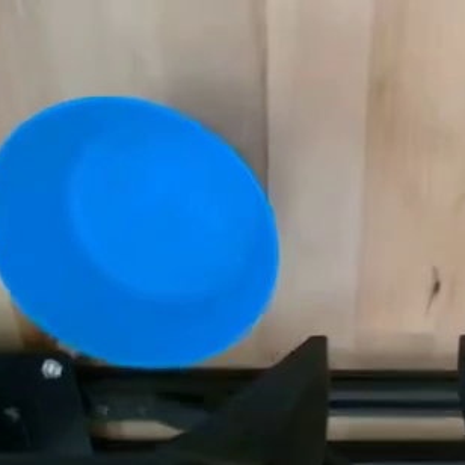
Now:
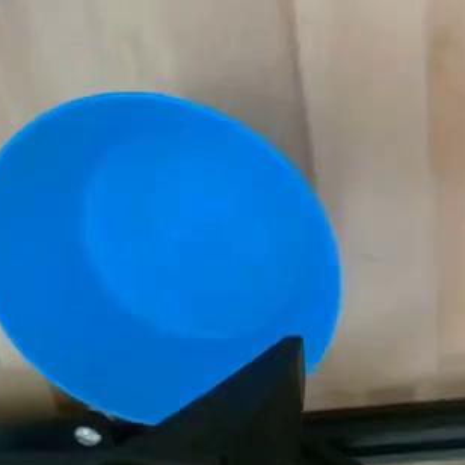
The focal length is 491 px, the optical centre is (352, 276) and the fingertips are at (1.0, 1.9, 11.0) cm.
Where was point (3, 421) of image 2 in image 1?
out of view
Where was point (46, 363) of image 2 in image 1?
[39, 312]
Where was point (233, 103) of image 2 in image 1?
[207, 106]
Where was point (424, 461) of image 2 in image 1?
[340, 417]
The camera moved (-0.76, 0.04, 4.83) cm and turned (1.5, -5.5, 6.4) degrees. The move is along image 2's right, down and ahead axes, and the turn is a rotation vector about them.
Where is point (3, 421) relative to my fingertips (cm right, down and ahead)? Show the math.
In image 1: out of view, so can't triangulate
Depth ≈ 22.5 cm
Right of the camera ≈ -16.2 cm
Down from the camera ≈ 6.8 cm
From the fingertips = (right, down, depth) − fingertips = (-16.2, 6.8, 22.5) − (1.0, 1.9, 11.0) = (-17.2, 4.9, 11.5) cm
Between the fingers? no
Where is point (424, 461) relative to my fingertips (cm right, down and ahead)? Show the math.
In image 1: (340, 417)
Lens distortion: small
With the camera's turn undone = (340, 417) rotated by (-1.5, 5.5, -6.4) degrees = (404, 429)
Parallax in y = 429 − 461 = -32 px
Pixels from centre = 429 − 276 = 153 px
Depth = (focal length × move down − pixels from centre × move ahead) ÷ parallax = (491 × 0.04 − 153 × 4.83) ÷ (-32) = (19.64 − 738.99) ÷ (-32) = -719.35 ÷ (-32) = 22.5 cm
Right of the camera = (x − centre x) × depth ÷ focal length = (424 − 352) × 22.5 ÷ 491 = 3.3 cm
Down from the camera = (y − centre y) × depth ÷ focal length = (461 − 276) × 22.5 ÷ 491 = 8.5 cm
From the fingertips = (right, down, depth) − fingertips = (3.3, 8.5, 22.5) − (1.0, 1.9, 11.0) = (2.3, 6.6, 11.5) cm
Between the fingers? no
